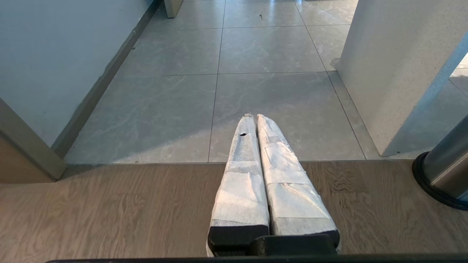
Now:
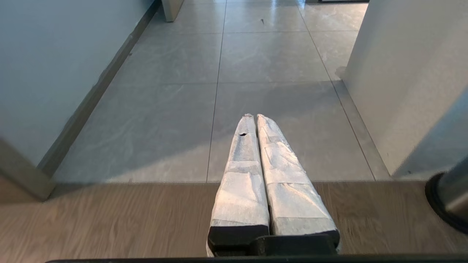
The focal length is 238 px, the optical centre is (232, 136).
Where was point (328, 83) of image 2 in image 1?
[324, 73]
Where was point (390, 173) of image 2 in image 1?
[380, 153]
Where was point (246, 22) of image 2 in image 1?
[245, 17]
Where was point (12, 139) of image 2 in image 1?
[29, 121]
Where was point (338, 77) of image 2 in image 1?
[333, 68]
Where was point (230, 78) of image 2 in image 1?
[230, 69]
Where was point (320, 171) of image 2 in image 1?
[314, 152]
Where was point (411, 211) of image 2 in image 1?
[398, 186]
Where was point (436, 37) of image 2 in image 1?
[417, 22]
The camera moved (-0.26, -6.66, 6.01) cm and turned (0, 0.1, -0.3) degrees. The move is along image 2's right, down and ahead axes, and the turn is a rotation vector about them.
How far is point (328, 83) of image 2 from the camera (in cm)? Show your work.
Match in image 1: (324, 73)
Lens distortion: small
Without the rotation = (324, 73) rotated by (0, -0.1, 0.3) degrees = (324, 74)
Shift in y = 74 − 83 = -9 px, too small to triangulate
Depth ≈ 127.7 cm
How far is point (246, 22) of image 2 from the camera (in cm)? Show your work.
Match in image 1: (245, 17)
Lens distortion: small
Without the rotation = (245, 17) rotated by (0, -0.1, 0.3) degrees = (245, 17)
Shift in y = 17 − 22 = -5 px, too small to triangulate
Depth ≈ 187.0 cm
